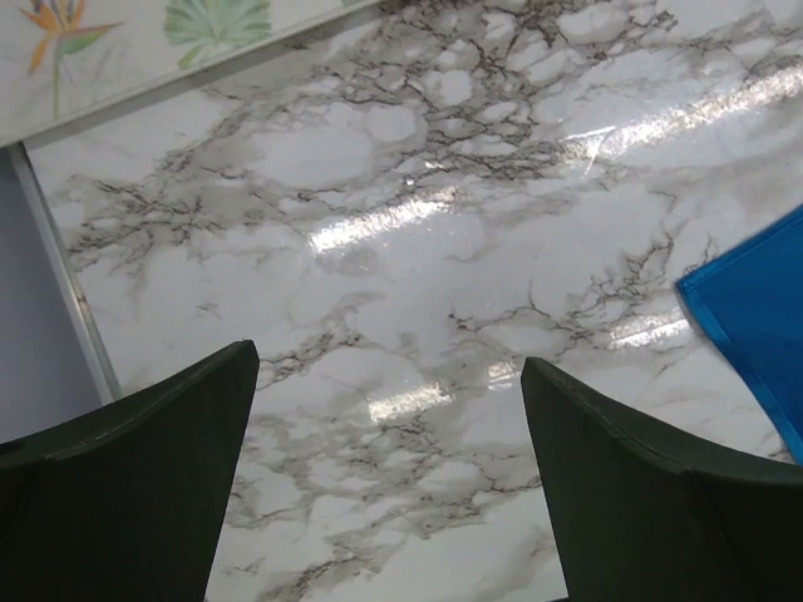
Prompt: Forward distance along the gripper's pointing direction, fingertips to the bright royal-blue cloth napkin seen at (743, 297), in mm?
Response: Approximately 120 mm

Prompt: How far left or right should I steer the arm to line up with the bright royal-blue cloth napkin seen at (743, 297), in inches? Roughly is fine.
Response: 9 in to the right

